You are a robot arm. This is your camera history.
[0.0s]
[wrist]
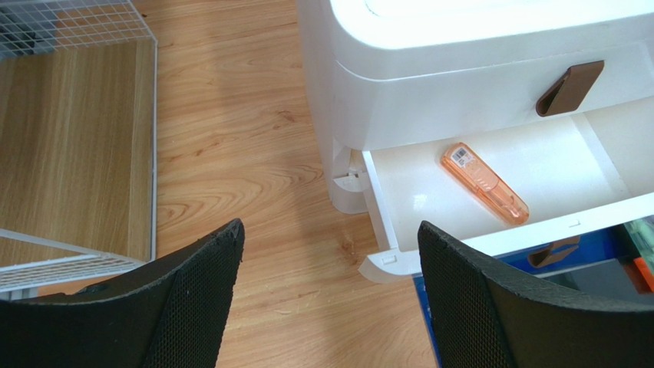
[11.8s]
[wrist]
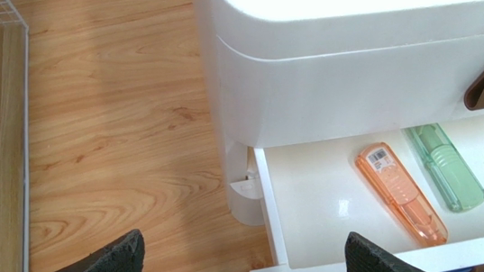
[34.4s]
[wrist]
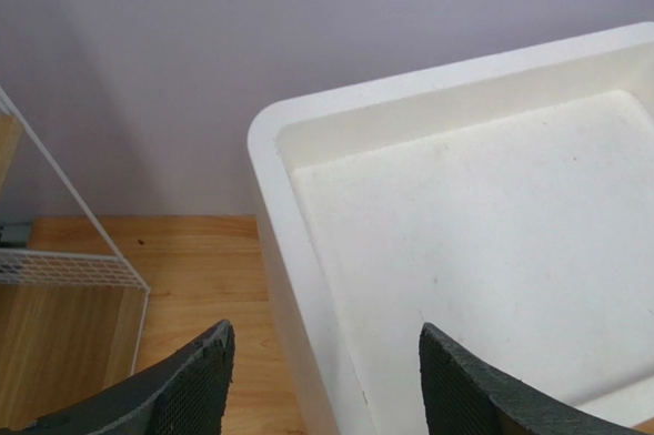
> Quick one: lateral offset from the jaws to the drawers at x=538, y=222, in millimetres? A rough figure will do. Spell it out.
right: one hundred sixteen millimetres
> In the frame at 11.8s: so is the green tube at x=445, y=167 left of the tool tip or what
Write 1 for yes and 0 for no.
0
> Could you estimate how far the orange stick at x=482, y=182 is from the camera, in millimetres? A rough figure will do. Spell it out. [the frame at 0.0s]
two hundred seventy-five millimetres
